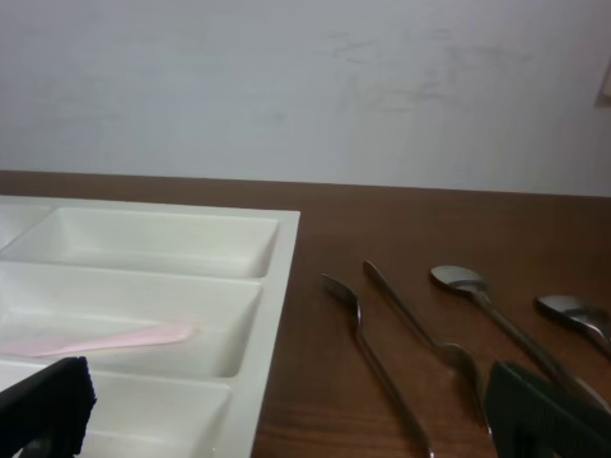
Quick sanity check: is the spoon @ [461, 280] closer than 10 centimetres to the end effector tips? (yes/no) No
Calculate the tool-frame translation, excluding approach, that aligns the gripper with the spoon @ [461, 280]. Right 17.1 centimetres / down 14.3 centimetres
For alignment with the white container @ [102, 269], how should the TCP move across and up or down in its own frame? Left 15.4 centimetres / down 10.4 centimetres
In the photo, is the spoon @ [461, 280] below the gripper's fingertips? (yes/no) No
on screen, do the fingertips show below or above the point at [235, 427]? Above
